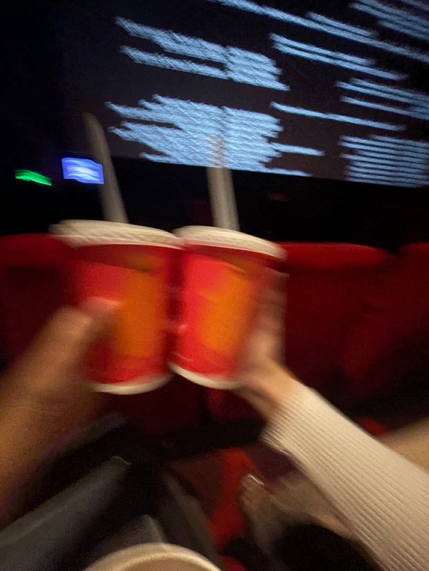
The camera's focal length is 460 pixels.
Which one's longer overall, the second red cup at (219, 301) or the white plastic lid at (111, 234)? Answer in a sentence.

The second red cup is bigger in reality.

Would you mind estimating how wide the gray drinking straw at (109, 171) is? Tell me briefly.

Probably around 0.9 cm.

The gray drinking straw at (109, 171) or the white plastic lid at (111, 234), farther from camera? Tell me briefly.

the gray drinking straw

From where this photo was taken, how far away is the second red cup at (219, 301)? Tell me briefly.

Approximately 32.8 cm.

